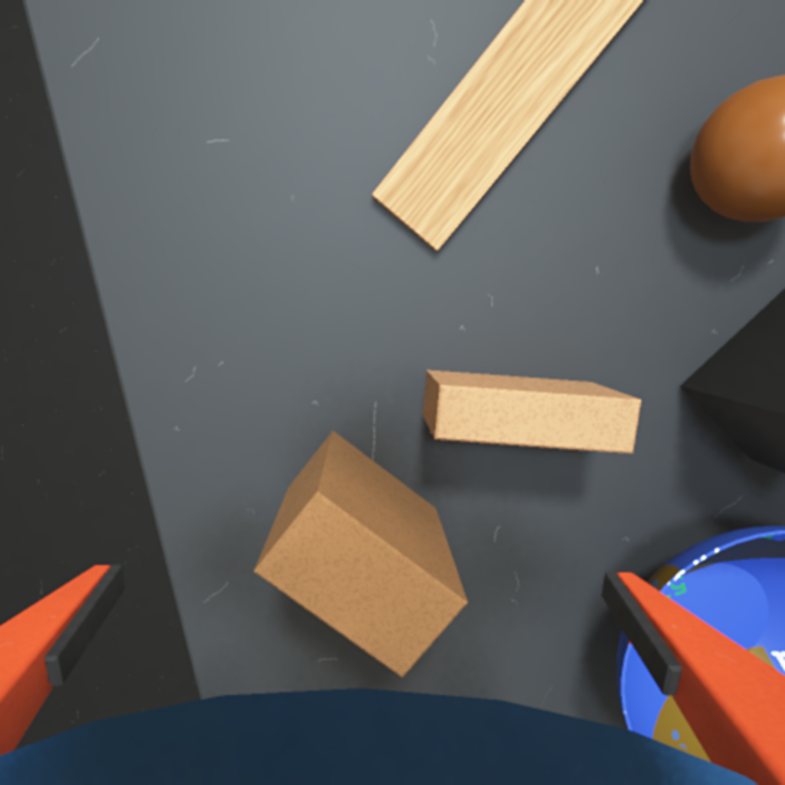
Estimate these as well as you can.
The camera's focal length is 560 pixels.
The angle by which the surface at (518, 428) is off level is 0 degrees.
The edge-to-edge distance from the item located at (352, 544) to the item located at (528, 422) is 2.6 cm.
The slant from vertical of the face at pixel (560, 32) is 90 degrees.
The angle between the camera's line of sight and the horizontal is 80 degrees.
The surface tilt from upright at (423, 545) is 0 degrees.
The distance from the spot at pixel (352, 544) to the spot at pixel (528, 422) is 6.8 cm.
